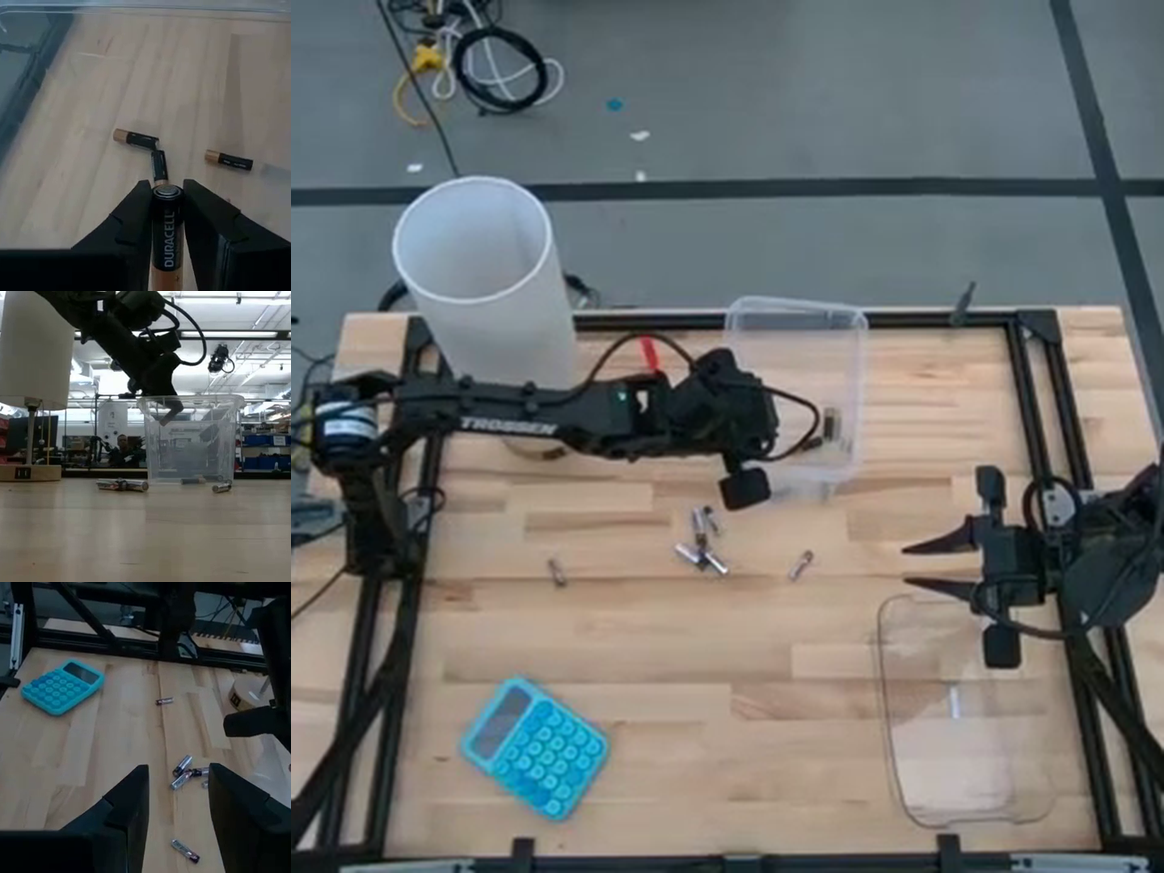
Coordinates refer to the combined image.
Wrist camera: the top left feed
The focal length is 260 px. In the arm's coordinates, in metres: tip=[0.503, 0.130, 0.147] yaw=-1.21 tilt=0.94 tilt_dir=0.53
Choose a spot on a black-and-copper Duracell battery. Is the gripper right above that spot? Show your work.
Black-and-copper Duracell battery: at (166, 234)
Where the gripper would land: (162, 193)
Gap right in the picture: about 0.001 m
Gap up in the picture: about -0.019 m
Picture right, in the arm's axes = (cos(yaw), sin(yaw)) = (cos(-1.21), sin(-1.21)) = (0.353, -0.936)
Picture up, in the arm's axes = (-sin(yaw), cos(yaw)) = (0.936, 0.353)
Move = gap right * picture right + gap up * picture up = 0.001 * (0.353, -0.936) + (-0.019) * (0.936, 0.353) = (-0.017, -0.008) m
Target = tip + move = (0.503, 0.130) + (-0.017, -0.008) = (0.486, 0.122) m
Length of the move = sqrt((-0.017)^2 + (-0.008)^2) = 0.019 m
Lined up (within 0.02 m)? 0.019 < 0.02, so yes
